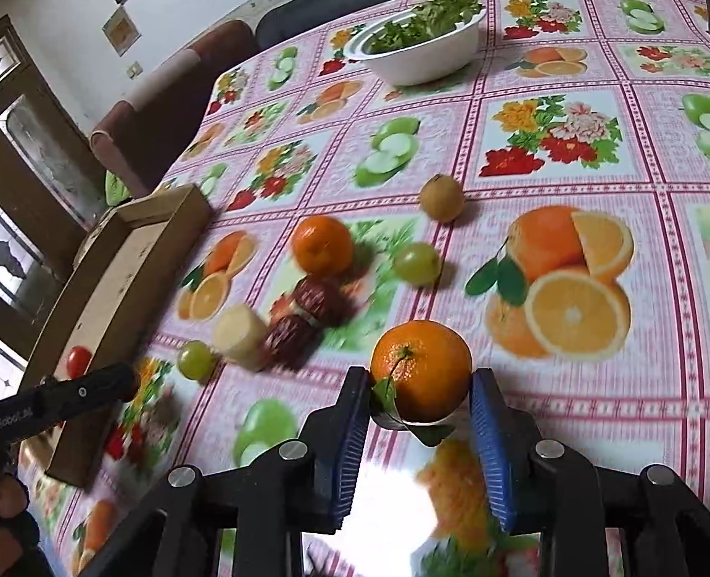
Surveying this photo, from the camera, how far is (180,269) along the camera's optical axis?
0.331 metres

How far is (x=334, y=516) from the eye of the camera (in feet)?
0.223

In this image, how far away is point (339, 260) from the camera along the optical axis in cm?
20.9

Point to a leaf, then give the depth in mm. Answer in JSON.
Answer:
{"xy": [385, 397], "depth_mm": 113}

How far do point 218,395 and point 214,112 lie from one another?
1.759 feet

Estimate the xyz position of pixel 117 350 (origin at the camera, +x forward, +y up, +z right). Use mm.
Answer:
(269, -51, -201)

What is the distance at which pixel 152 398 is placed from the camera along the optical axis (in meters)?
0.241

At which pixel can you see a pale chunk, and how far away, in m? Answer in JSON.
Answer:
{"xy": [240, 329], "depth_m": 0.198}

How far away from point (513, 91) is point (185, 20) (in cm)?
228.9

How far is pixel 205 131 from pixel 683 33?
27.14 inches

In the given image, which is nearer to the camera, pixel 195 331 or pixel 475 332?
pixel 475 332

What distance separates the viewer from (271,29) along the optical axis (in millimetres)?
1415

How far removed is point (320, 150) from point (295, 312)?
0.177 meters

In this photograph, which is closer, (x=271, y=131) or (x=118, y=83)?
(x=271, y=131)

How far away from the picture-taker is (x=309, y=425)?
93 millimetres

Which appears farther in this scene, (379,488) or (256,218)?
(256,218)

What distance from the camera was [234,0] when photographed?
1.516m

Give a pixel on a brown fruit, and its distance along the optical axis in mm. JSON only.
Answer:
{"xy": [442, 199], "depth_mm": 196}

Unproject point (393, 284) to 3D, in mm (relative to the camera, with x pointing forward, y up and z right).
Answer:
(200, 2, 20)

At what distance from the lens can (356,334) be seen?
0.192m
